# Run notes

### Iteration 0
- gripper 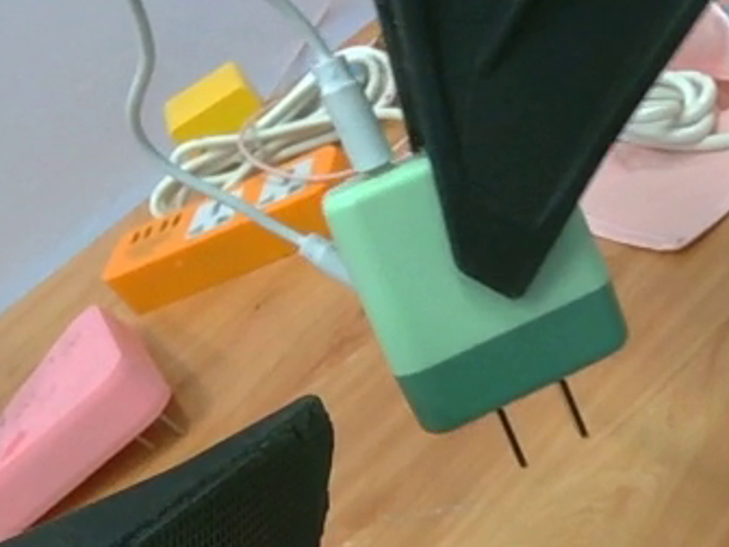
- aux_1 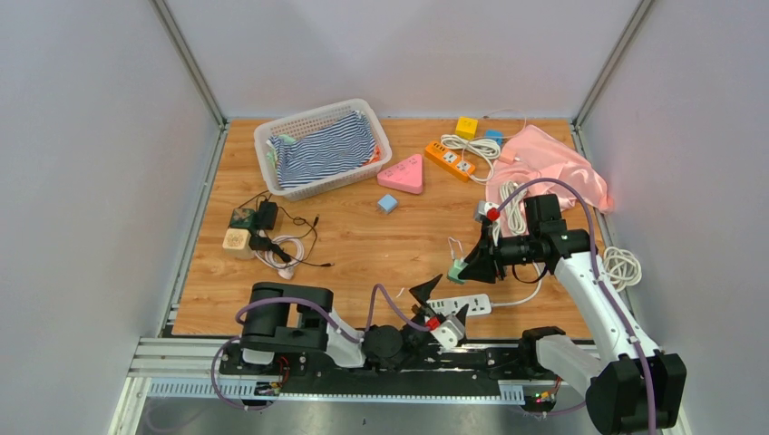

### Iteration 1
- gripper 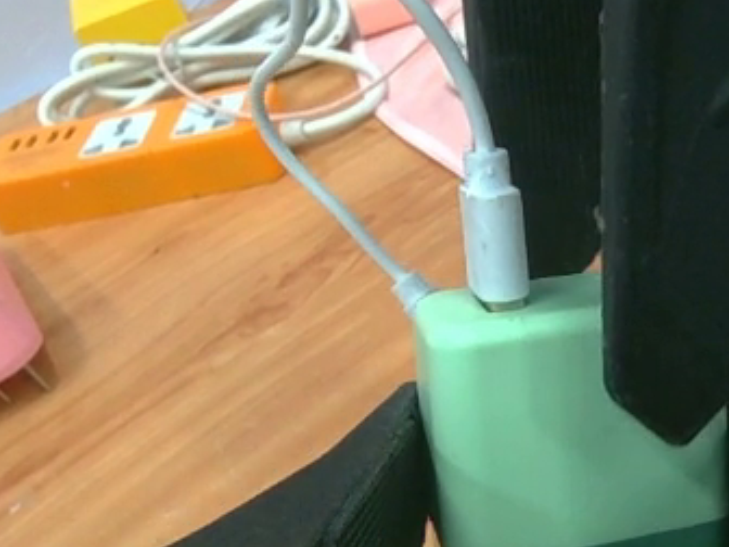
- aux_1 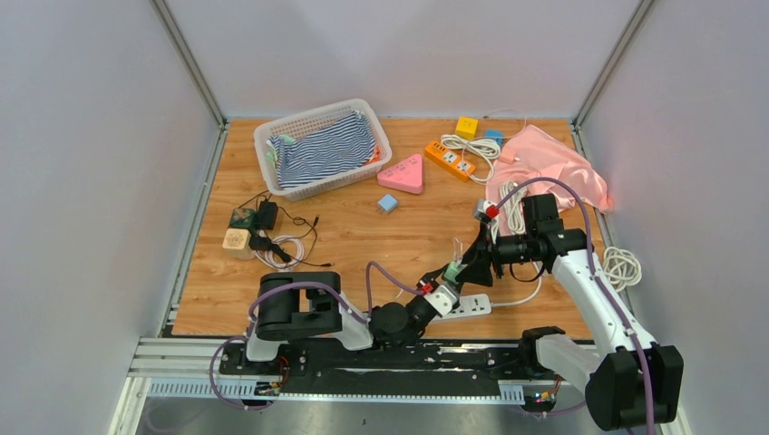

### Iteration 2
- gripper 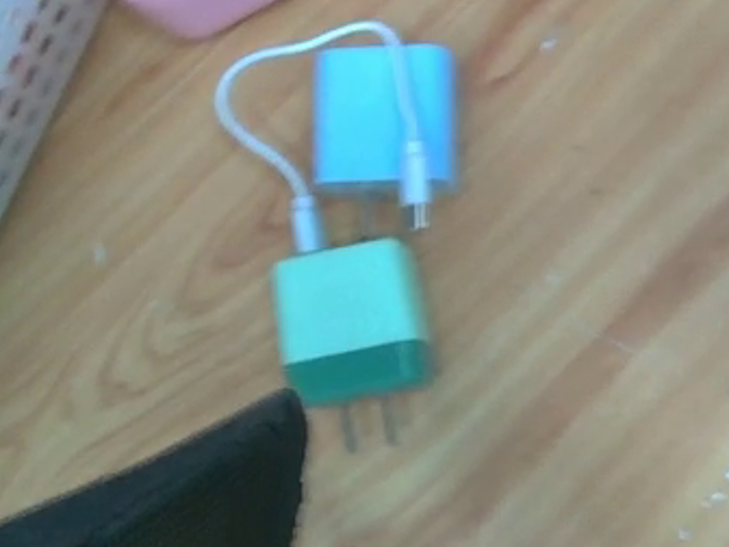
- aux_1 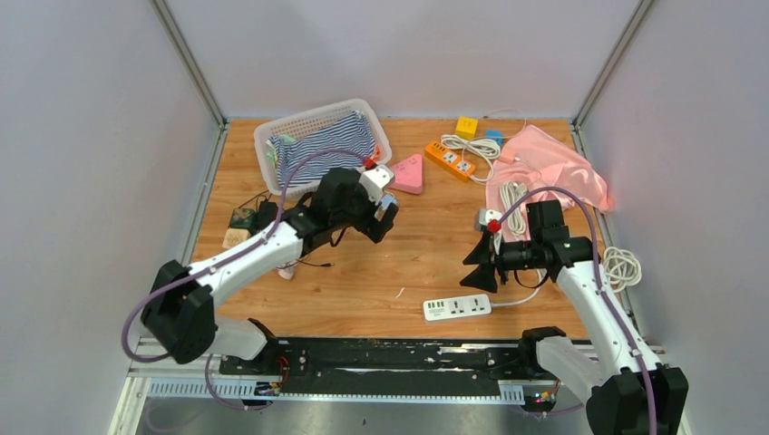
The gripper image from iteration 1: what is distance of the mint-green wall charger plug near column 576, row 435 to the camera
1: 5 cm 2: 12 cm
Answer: 2: 12 cm
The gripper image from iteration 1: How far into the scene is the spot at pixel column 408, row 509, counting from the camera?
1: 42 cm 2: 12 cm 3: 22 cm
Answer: 2: 12 cm
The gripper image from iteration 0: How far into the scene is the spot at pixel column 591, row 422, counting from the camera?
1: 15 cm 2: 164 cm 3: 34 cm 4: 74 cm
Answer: 3: 34 cm
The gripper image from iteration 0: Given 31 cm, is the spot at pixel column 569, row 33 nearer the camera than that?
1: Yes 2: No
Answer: 1: Yes
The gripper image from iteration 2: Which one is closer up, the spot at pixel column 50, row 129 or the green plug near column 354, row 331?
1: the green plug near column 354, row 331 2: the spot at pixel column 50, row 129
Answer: 1: the green plug near column 354, row 331
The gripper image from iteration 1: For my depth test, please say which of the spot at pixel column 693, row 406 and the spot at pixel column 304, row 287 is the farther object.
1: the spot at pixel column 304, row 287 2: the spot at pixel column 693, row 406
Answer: 1: the spot at pixel column 304, row 287
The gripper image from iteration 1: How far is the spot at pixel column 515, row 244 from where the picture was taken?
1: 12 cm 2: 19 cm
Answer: 1: 12 cm
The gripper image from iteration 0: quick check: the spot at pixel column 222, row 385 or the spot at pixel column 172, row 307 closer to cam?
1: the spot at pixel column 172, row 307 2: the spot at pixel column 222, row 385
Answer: 2: the spot at pixel column 222, row 385
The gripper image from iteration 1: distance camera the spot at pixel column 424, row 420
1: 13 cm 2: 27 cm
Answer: 1: 13 cm
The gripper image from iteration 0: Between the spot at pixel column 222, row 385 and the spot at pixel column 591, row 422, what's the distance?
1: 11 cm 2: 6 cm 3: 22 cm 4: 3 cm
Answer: 3: 22 cm
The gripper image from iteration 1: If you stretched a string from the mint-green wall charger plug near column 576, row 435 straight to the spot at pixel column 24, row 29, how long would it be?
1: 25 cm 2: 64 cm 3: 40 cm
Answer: 2: 64 cm
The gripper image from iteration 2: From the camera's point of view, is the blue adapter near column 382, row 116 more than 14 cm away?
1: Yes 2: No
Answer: 1: Yes
